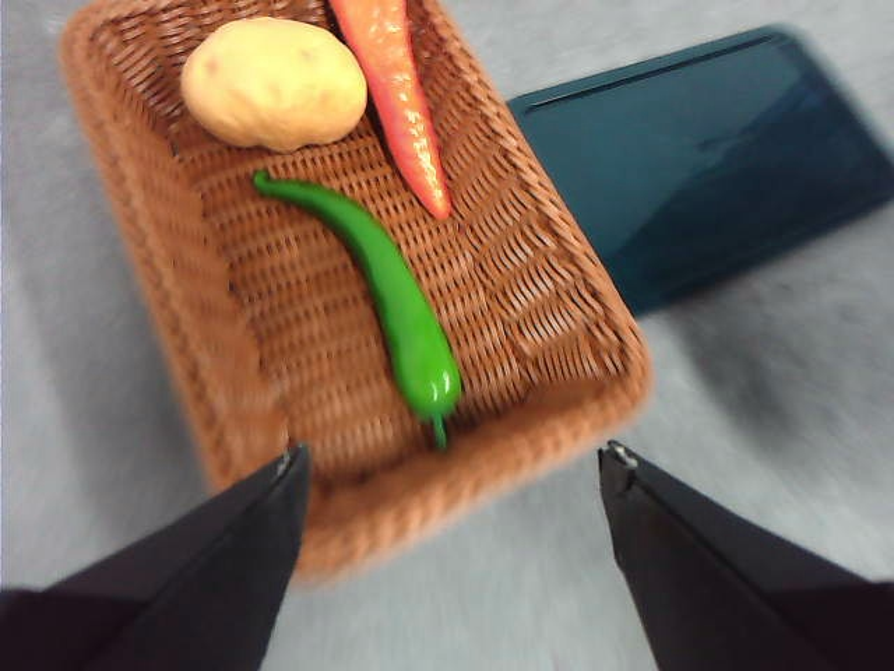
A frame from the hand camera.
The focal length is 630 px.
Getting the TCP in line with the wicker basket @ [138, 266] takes 13.6 centimetres to the left and 0.4 centimetres up.
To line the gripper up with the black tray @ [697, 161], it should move 15.8 centimetres to the right and 3.2 centimetres up.
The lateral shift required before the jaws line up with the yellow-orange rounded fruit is 9.2 centimetres to the left.
